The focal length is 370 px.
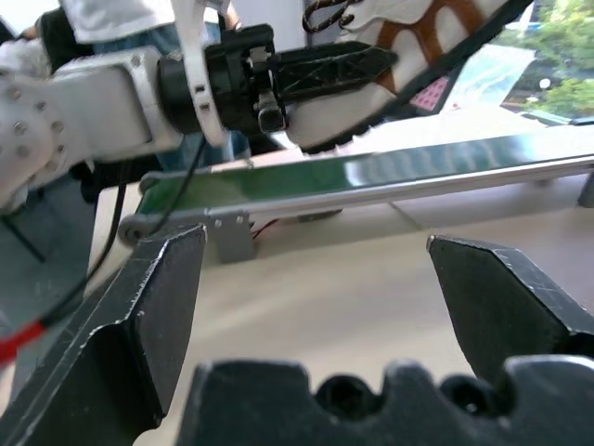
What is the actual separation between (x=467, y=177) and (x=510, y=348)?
14.02 inches

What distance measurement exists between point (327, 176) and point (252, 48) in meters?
0.204

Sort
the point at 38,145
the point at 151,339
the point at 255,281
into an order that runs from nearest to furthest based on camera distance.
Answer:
1. the point at 151,339
2. the point at 38,145
3. the point at 255,281

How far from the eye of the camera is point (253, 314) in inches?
13.27

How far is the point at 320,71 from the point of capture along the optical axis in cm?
21.6

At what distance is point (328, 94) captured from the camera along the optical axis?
0.225m

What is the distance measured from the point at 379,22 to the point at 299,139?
0.084 meters

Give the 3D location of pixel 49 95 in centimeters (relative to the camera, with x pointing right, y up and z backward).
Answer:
(-13.5, 7.1, -20.2)

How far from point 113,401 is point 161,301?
0.71 inches

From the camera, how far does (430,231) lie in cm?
41.8

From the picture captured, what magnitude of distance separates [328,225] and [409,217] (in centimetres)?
9.9

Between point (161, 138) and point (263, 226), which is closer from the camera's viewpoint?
point (161, 138)

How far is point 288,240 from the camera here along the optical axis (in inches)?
16.75

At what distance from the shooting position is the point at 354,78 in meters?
0.219

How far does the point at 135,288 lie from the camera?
0.213 feet

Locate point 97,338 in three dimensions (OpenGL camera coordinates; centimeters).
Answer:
(-3.1, -1.8, -5.8)

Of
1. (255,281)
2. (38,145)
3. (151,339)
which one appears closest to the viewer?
(151,339)

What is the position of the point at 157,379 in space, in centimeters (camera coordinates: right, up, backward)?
(-2.5, -2.8, -6.6)

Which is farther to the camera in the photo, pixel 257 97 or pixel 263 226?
pixel 263 226

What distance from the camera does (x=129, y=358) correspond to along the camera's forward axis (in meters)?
0.061

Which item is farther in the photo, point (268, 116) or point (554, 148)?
point (554, 148)

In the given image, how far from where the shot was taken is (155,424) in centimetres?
7.1

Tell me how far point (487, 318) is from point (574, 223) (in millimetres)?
431
